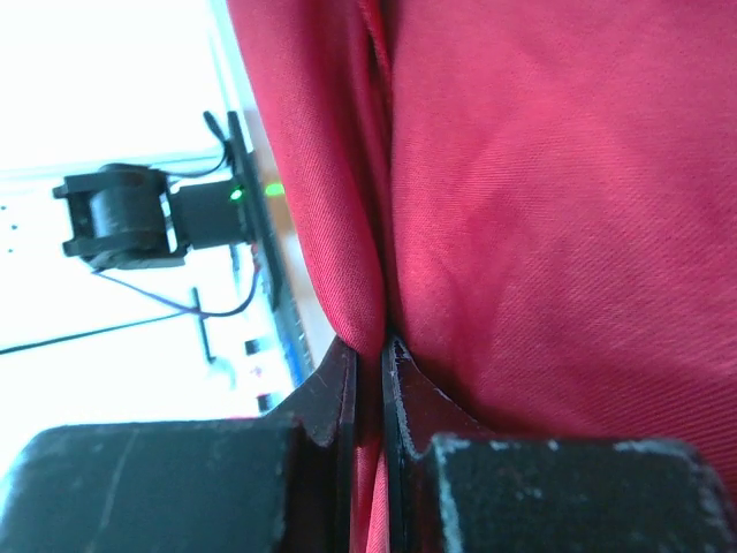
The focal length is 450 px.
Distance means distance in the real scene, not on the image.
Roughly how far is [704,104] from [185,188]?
403 mm

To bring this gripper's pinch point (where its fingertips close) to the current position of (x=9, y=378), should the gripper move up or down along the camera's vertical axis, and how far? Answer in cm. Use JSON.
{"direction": "down", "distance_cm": 49.5}

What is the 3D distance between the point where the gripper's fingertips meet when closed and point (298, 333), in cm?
22.0

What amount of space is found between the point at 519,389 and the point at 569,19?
70 mm

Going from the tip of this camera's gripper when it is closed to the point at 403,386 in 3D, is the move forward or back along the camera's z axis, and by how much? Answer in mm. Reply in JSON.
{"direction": "back", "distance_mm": 55}

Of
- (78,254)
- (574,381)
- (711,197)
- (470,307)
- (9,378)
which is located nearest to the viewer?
(711,197)

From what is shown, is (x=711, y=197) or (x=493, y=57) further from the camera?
(x=493, y=57)

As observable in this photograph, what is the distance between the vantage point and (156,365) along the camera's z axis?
2.515 metres

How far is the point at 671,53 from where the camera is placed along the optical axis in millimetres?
65

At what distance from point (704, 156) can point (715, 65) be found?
0.012 metres

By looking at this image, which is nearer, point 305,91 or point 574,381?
point 574,381

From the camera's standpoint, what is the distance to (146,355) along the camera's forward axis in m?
2.511

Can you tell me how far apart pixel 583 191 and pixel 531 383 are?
0.125 ft

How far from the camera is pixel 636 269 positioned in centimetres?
7.1

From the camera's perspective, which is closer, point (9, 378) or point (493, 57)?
point (493, 57)

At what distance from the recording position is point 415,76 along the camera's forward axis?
0.116 metres

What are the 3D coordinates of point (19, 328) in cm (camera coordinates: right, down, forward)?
(-193.1, 24.3, 240.7)

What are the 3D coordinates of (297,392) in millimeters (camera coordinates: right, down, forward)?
(-16, 22, 92)

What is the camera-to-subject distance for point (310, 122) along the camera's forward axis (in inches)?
4.77

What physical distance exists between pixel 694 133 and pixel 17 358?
3.103 metres

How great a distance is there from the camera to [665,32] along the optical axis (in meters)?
0.066

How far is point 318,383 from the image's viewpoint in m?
0.097

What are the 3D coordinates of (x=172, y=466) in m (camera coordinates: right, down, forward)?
(-0.015, 0.013, 0.032)

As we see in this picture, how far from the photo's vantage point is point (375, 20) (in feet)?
0.407

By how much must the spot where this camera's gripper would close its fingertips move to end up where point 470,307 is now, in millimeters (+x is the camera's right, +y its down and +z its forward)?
(23, -13, -46)

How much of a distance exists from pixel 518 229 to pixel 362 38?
3.08 inches

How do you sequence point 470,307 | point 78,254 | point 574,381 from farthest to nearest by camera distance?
point 78,254, point 470,307, point 574,381
